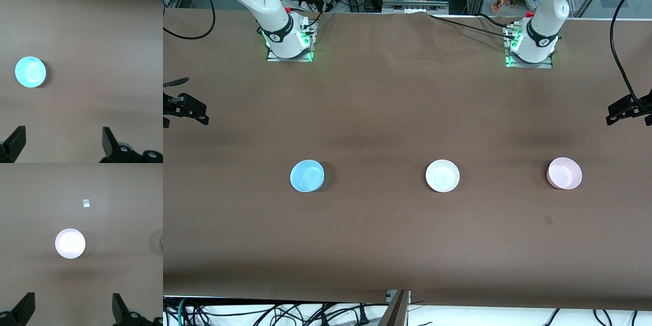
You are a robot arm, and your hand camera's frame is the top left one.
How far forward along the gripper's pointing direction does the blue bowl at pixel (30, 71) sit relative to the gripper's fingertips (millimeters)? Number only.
390

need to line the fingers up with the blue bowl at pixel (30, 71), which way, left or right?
left

